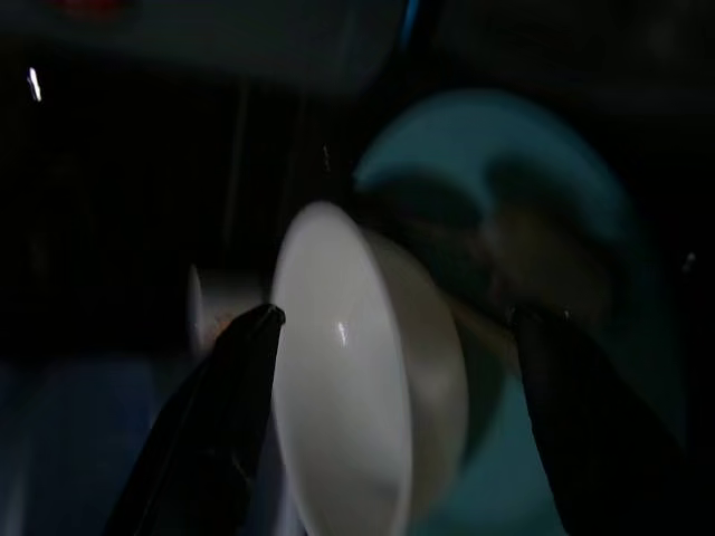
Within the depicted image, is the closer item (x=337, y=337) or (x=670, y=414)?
(x=670, y=414)

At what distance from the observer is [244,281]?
1.319ft

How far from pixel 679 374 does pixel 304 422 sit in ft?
0.556

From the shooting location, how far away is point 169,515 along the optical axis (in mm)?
62

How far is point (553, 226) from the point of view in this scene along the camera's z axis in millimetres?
138

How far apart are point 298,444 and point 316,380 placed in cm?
3.3

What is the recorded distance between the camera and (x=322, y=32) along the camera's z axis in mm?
221

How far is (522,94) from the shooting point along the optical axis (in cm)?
17.8

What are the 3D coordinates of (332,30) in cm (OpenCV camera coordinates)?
(-1.4, -11.6, 22.2)

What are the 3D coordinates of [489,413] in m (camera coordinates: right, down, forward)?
(0.045, 0.052, 0.159)

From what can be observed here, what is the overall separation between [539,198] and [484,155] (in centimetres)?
3.0

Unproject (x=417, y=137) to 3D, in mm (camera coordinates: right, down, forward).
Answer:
(25, -57, 202)

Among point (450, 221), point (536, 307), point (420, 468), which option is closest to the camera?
point (536, 307)

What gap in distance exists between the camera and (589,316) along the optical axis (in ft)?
0.417

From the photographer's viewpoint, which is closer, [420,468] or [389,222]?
[420,468]

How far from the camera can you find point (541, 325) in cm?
9.3

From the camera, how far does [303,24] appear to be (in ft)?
0.704

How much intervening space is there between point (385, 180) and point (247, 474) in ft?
0.590

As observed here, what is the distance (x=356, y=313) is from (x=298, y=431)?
0.067 metres

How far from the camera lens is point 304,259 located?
0.214 metres

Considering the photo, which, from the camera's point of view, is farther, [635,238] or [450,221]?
[450,221]

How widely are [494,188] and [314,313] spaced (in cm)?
11.1

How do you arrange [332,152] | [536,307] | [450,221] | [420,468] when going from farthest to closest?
[332,152]
[450,221]
[420,468]
[536,307]
